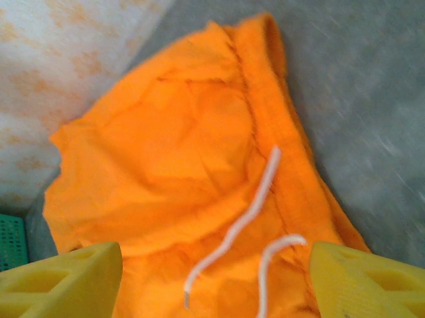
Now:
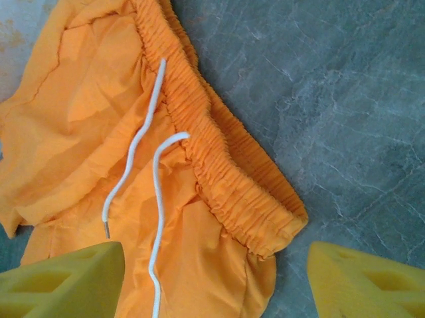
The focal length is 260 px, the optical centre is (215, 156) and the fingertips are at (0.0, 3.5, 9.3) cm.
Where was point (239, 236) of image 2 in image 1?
out of view
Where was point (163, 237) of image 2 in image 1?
out of view
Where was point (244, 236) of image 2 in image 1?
out of view
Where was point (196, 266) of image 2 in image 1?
out of view
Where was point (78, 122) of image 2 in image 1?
[164, 179]
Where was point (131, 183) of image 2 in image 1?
[226, 265]
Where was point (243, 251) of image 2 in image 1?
out of view
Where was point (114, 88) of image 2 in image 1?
[217, 163]
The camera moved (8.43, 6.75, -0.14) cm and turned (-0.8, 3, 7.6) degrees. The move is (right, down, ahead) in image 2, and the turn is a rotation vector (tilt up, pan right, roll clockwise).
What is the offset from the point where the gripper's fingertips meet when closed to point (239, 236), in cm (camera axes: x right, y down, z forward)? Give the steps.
In image 1: out of view, so can't triangulate
Depth ≈ 17.6 cm
Right of the camera = (x - centre x) × depth / focal length = (239 - 215) × 17.6 / 260 = 1.6 cm
Down from the camera = (y - centre y) × depth / focal length = (236 - 156) × 17.6 / 260 = 5.4 cm
From the fingertips = (right, down, depth) - fingertips = (1.6, 5.4, 17.6) - (0.0, 3.5, 9.3) = (1.6, 1.9, 8.3) cm
Would the fingertips close on that exact spot? no
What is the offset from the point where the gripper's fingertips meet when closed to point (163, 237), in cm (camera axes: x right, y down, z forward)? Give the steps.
In image 1: out of view, so can't triangulate
Depth ≈ 21.3 cm
Right of the camera = (x - centre x) × depth / focal length = (163 - 215) × 21.3 / 260 = -4.3 cm
Down from the camera = (y - centre y) × depth / focal length = (237 - 156) × 21.3 / 260 = 6.6 cm
From the fingertips = (right, down, depth) - fingertips = (-4.3, 6.6, 21.3) - (0.0, 3.5, 9.3) = (-4.3, 3.1, 12.0) cm
Would the fingertips close on that exact spot? no
